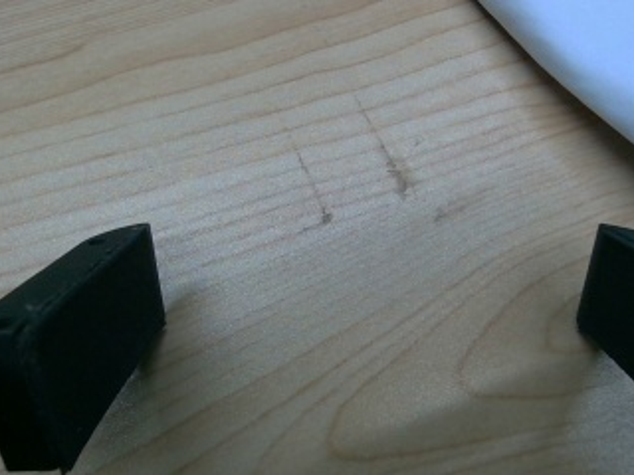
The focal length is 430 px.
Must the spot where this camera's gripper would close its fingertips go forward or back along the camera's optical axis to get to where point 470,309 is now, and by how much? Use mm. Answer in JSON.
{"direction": "back", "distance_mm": 17}

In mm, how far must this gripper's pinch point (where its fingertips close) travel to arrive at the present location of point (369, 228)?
13

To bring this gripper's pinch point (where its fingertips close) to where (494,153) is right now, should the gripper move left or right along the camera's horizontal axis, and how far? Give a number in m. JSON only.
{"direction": "right", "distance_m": 0.033}

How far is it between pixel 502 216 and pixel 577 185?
0.023 meters

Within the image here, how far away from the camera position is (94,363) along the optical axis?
0.224ft

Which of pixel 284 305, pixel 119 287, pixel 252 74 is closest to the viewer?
pixel 119 287

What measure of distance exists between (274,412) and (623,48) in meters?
0.125

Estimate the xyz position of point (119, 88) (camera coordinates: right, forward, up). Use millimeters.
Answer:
(-57, 126, 43)

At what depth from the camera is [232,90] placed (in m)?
0.124

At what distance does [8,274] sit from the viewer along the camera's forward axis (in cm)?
10.3

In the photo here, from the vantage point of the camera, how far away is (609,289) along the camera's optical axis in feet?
0.243

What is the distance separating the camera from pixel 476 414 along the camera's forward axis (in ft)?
0.285

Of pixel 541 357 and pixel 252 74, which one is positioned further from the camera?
pixel 252 74

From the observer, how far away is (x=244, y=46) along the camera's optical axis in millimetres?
131

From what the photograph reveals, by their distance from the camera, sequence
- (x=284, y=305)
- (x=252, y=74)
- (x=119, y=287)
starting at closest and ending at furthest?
(x=119, y=287), (x=284, y=305), (x=252, y=74)

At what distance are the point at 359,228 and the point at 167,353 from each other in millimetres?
52

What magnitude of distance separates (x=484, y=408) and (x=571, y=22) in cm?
10.3

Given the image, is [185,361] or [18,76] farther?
[18,76]

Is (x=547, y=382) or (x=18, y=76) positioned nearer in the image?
(x=547, y=382)

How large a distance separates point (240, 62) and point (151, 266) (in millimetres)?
73

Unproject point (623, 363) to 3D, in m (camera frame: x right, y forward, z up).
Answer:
(0.054, 0.073, -0.022)

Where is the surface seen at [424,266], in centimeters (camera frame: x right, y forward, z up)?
(2.6, 10.0, -0.7)

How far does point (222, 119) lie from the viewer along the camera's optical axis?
120 millimetres

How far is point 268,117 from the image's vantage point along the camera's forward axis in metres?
0.120

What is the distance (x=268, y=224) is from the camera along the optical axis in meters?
0.106

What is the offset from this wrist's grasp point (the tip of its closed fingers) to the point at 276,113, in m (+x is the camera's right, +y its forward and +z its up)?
(-0.026, 0.007, 0.042)

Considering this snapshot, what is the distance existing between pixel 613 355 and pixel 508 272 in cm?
2.9
